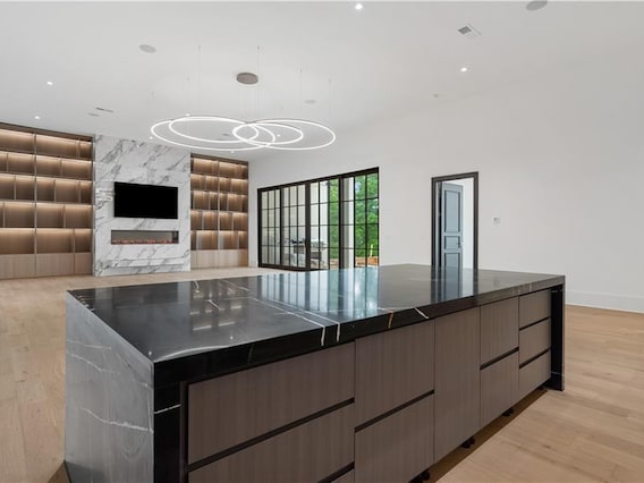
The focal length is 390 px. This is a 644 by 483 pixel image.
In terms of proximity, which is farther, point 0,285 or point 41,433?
point 0,285

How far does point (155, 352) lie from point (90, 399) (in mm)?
651

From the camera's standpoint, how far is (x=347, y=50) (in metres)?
4.87

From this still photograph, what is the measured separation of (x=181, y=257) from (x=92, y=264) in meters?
2.03

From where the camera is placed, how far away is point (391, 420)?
136 cm

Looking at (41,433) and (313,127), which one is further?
(313,127)

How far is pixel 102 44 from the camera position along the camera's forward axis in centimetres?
480

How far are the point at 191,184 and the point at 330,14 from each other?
25.7 feet

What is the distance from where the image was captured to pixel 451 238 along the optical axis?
24.2ft

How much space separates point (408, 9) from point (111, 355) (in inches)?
168

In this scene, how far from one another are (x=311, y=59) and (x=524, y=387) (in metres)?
4.57

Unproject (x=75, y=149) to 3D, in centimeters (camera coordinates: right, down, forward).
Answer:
(-582, -219, 924)

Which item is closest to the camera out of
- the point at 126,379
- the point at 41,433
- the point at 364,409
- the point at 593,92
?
the point at 126,379

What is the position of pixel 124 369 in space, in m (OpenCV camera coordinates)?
(-0.50, 0.33, 1.00)

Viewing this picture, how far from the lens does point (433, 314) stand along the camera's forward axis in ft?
4.86

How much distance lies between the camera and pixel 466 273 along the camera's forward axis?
2615 millimetres

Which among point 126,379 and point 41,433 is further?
point 41,433

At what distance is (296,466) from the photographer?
108 cm

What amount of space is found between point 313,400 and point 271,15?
13.9 feet

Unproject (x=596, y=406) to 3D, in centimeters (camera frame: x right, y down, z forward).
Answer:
(162, 97, 224)

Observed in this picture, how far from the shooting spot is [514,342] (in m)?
2.07

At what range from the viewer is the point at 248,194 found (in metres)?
12.0

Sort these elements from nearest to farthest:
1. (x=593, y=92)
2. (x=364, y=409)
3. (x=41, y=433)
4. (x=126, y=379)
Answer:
(x=126, y=379) < (x=364, y=409) < (x=41, y=433) < (x=593, y=92)
